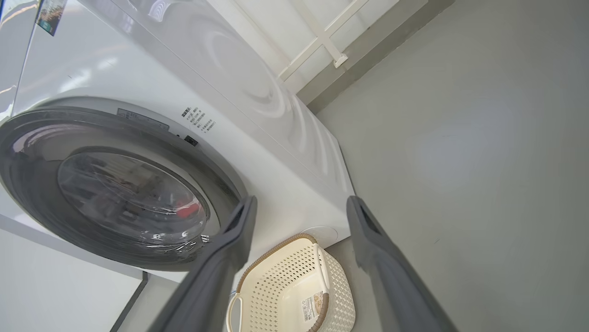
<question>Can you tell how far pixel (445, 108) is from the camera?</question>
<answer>642 mm</answer>
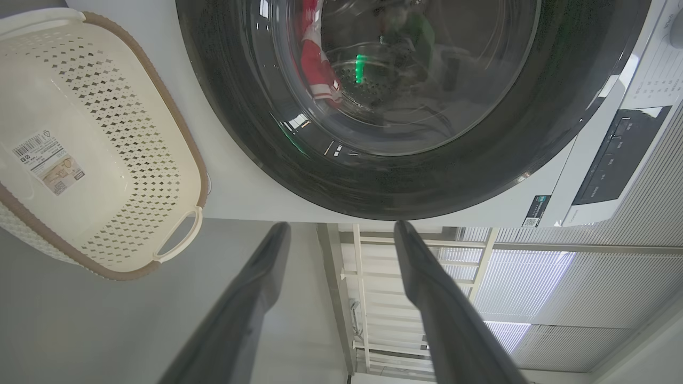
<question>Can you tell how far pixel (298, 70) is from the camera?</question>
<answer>366 mm</answer>
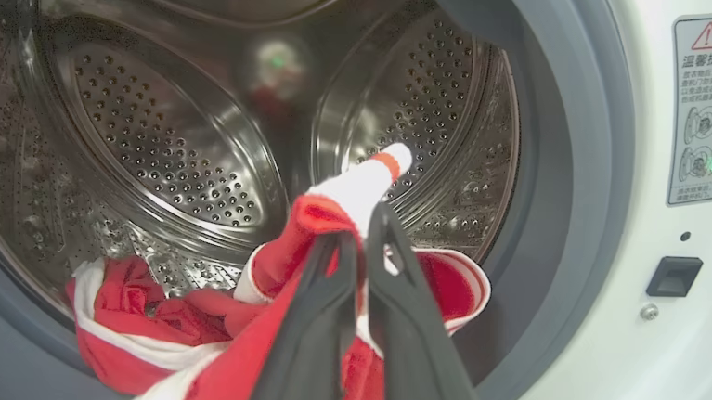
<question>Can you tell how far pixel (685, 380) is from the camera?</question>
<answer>219 mm</answer>
